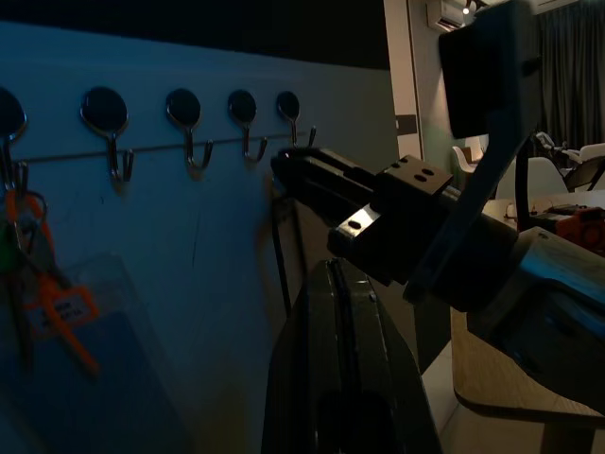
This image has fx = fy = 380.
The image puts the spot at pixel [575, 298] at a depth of 142 millimetres.
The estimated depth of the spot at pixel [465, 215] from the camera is 145 millimetres.
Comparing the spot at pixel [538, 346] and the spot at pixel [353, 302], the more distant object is the spot at pixel [538, 346].
